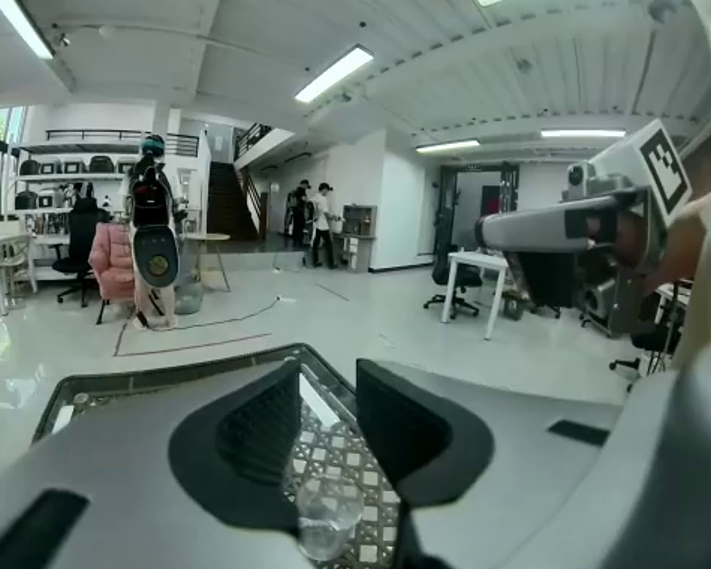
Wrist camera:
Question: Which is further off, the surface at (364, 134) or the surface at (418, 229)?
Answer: the surface at (418, 229)

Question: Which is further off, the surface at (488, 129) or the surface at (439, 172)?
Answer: the surface at (439, 172)

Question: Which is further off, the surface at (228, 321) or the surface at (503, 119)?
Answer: the surface at (503, 119)

